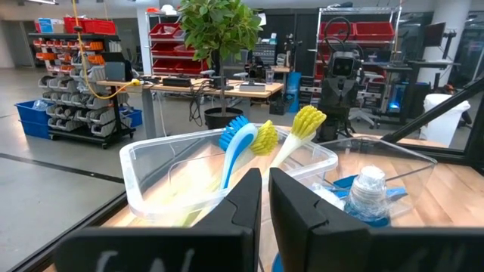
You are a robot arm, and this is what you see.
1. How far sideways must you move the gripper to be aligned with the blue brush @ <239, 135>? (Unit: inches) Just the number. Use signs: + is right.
-0.7
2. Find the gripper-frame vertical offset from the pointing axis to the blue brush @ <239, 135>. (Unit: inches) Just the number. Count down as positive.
2.8
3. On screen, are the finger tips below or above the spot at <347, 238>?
above
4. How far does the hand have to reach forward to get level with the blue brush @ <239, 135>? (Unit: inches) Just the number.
10.3
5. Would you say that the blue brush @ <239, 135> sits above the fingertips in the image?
yes
